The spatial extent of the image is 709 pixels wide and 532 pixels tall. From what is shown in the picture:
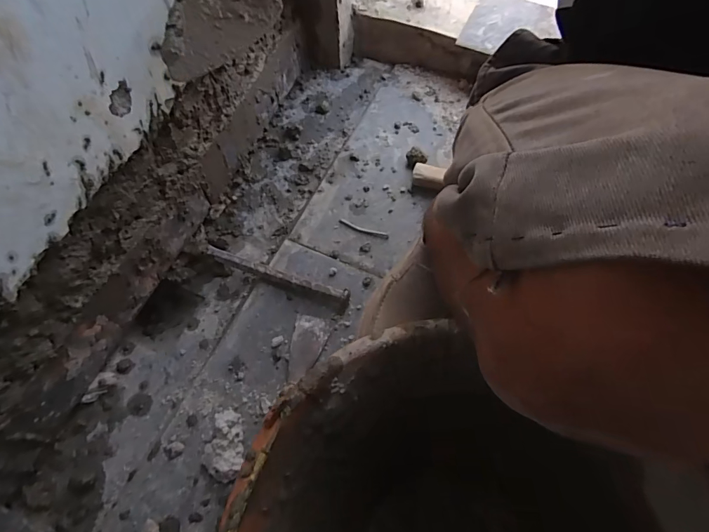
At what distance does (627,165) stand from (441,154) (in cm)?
54.1

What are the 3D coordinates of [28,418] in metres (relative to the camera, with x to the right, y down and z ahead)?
(-0.322, 0.151, 0.392)

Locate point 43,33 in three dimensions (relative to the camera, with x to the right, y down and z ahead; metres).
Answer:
(-0.230, -0.173, 0.294)

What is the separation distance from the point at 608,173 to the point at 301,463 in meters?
0.283

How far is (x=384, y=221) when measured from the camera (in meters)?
0.557

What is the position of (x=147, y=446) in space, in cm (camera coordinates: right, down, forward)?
(-22.9, 20.0, 43.9)

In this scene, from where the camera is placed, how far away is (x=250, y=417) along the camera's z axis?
44.0 cm

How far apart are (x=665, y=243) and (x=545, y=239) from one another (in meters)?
0.024

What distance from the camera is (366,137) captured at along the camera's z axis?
0.623 metres

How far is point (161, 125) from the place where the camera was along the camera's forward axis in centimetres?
43.3

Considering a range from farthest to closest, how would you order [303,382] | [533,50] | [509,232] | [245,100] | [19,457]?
1. [245,100]
2. [19,457]
3. [533,50]
4. [303,382]
5. [509,232]

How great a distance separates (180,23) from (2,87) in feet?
0.508

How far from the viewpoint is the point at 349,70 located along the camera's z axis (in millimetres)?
688

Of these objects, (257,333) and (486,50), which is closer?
(257,333)

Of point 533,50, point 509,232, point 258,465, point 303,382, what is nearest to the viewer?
point 509,232

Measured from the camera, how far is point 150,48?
0.386 metres

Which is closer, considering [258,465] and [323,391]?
[258,465]

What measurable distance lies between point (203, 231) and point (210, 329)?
0.467 ft

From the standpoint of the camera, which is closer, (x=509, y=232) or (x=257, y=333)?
(x=509, y=232)

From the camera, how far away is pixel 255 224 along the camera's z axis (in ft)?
1.879

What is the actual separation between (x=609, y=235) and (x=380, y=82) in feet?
2.186

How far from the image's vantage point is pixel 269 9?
0.384m

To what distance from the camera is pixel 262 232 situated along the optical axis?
1.856 ft
